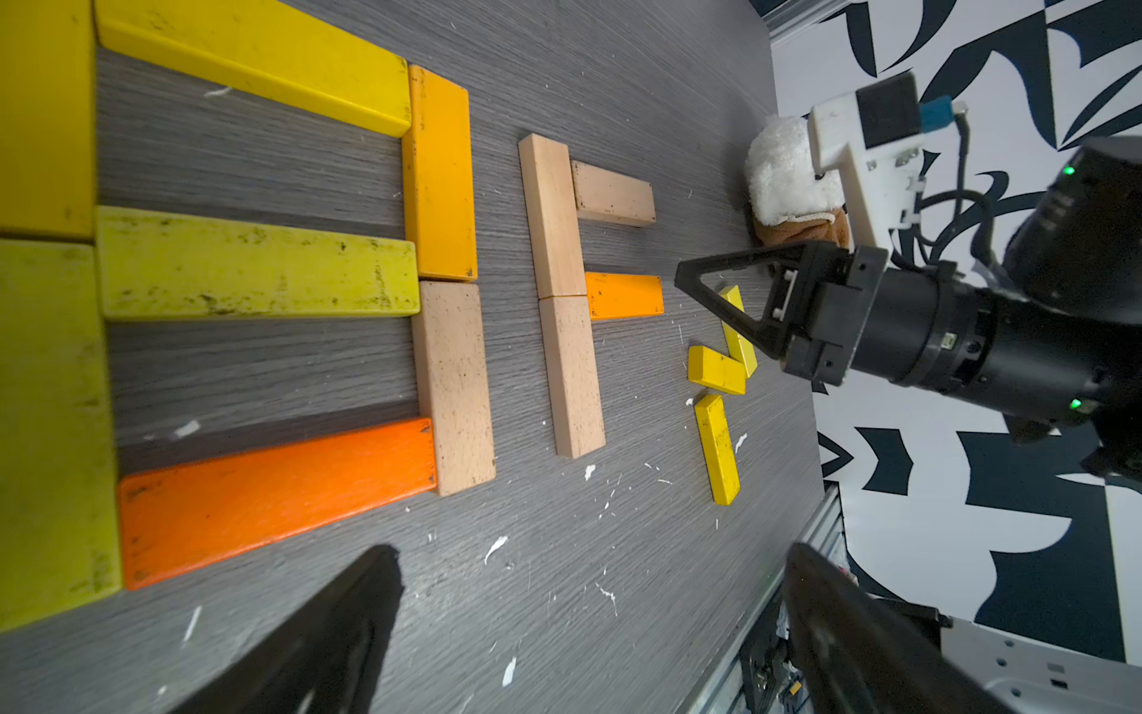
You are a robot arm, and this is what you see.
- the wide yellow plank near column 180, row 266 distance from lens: 12.1 cm
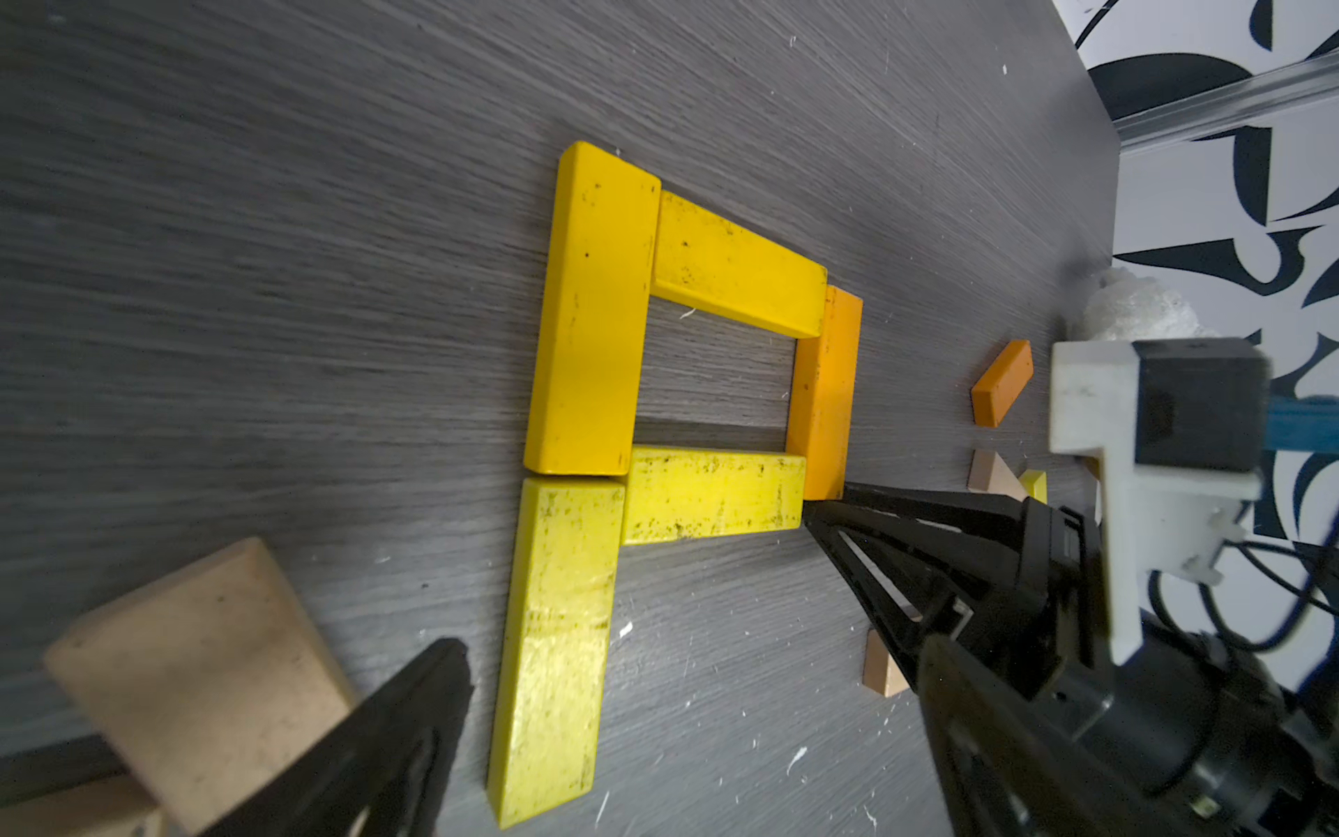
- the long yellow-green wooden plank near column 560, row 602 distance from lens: 13.5 cm
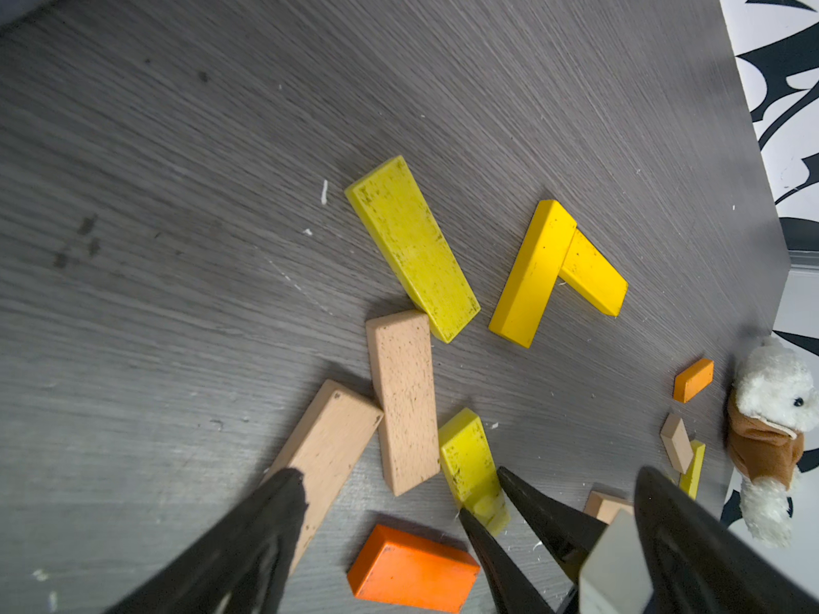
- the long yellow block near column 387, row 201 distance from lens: 15.6 cm
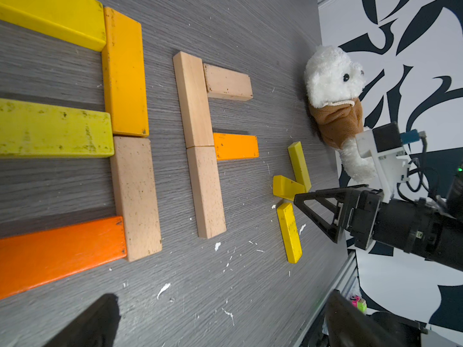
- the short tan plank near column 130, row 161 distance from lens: 16.7 cm
